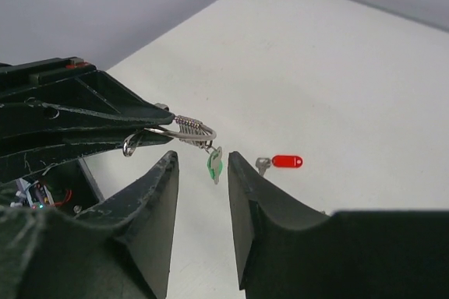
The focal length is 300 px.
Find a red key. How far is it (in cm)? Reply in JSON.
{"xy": [280, 160], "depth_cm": 49.7}
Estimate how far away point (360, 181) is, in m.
0.447
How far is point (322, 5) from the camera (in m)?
0.729
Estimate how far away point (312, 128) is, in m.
0.522
